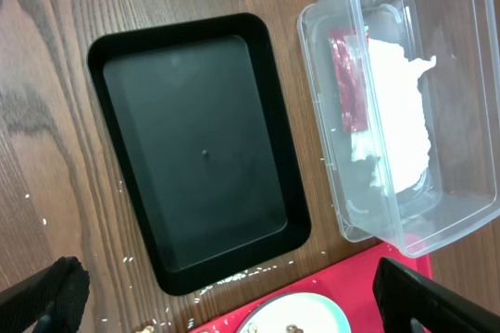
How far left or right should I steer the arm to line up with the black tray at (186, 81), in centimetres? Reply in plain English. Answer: The off-center distance of the black tray at (186, 81) from the gripper centerline is 5.0 centimetres left.
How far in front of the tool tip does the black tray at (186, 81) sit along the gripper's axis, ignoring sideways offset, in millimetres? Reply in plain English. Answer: Projected onto the approach axis, the distance from the fingertips to the black tray at (186, 81) comes to 279 millimetres.
